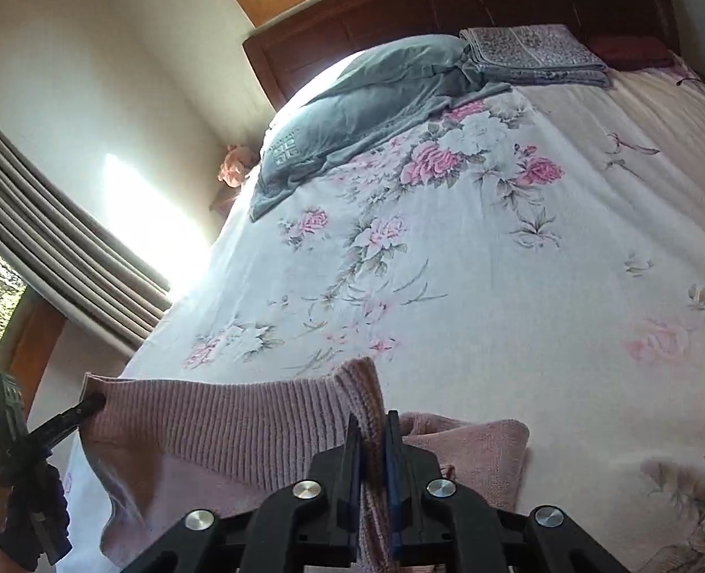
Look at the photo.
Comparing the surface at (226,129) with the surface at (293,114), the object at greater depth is the surface at (226,129).
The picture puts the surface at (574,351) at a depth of 31.0 centimetres.
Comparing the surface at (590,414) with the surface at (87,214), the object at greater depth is the surface at (87,214).
